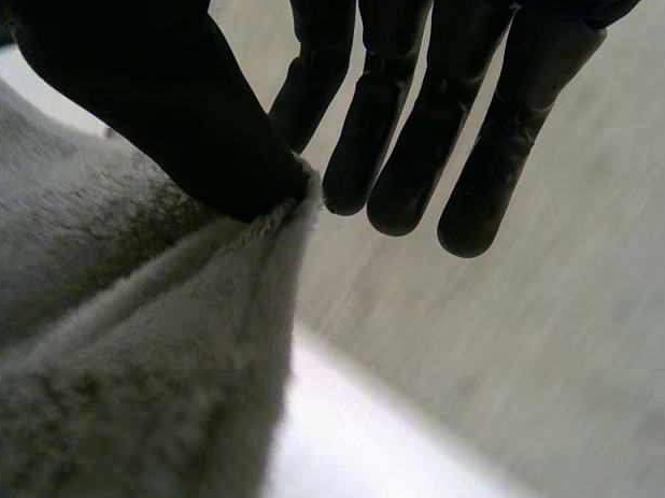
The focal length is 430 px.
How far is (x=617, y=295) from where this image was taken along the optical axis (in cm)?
48.7

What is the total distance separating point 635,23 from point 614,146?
14.9 centimetres

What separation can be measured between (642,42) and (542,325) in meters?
0.35

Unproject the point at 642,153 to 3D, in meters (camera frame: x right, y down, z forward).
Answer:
(0.360, -0.111, 0.485)

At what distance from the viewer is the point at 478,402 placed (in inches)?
21.21

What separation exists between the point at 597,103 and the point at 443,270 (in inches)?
10.77

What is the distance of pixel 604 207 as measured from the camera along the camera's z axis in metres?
0.50

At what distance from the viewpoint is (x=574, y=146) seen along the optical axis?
0.51 m

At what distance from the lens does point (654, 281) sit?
474 mm

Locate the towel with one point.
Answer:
[133, 346]

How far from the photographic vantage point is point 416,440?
52.9 centimetres

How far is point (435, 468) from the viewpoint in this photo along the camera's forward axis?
1.601 feet

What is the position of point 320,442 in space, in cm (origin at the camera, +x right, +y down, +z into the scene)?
(-1.2, 18.9, 41.5)

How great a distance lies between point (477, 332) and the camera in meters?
0.54

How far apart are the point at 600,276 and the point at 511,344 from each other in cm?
13.1
